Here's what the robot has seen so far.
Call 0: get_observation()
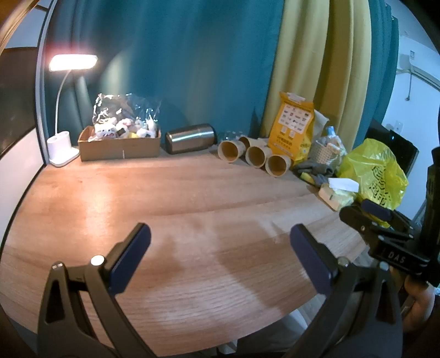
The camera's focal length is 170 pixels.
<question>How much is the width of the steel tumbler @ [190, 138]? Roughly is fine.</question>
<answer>83 mm, roughly.</answer>
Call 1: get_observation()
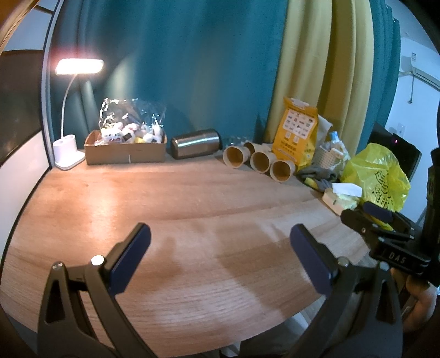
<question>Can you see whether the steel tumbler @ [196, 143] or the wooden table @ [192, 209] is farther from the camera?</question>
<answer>I'd go with the steel tumbler.</answer>
